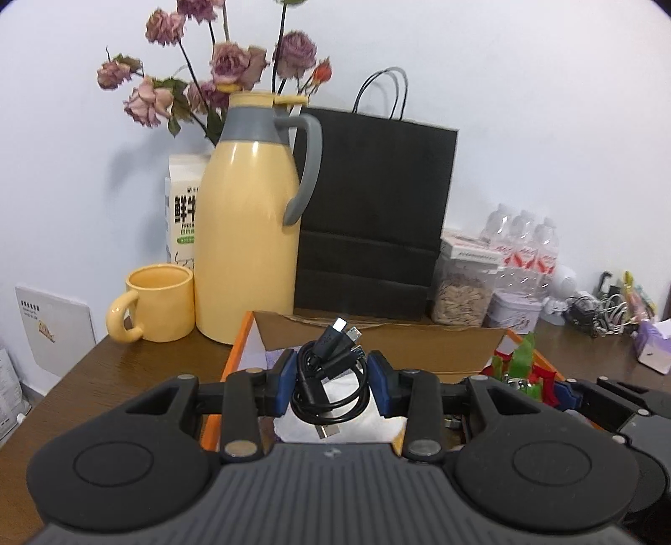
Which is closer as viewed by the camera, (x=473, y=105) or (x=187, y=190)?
(x=187, y=190)

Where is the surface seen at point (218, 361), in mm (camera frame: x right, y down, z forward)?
(-137, 96, 347)

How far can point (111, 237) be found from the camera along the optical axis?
601mm

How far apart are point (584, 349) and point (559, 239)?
263 millimetres

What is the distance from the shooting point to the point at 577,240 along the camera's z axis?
59.0 cm

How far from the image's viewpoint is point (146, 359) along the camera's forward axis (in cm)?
31.7

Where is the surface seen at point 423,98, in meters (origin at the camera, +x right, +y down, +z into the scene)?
(0.170, -0.348, 0.509)

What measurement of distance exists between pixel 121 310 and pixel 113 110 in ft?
1.762

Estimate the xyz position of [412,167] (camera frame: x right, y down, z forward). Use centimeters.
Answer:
(12.1, -17.3, 45.0)

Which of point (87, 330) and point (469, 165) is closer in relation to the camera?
point (469, 165)

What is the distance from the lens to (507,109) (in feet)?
1.652

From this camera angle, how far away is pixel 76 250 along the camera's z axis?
611 millimetres

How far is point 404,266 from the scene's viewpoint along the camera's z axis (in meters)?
0.498

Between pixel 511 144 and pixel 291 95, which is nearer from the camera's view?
pixel 291 95

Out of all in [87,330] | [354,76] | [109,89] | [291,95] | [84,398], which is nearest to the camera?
[84,398]

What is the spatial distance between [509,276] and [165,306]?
60.5 centimetres

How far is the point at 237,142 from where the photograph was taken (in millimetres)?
323

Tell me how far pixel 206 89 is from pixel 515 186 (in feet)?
1.955

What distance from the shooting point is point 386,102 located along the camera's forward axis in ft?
1.687

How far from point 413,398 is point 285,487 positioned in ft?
0.162

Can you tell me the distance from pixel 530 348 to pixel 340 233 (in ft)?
1.208

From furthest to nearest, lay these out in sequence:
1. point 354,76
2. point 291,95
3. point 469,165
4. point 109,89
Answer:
1. point 469,165
2. point 354,76
3. point 109,89
4. point 291,95

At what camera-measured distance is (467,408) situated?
0.090 m
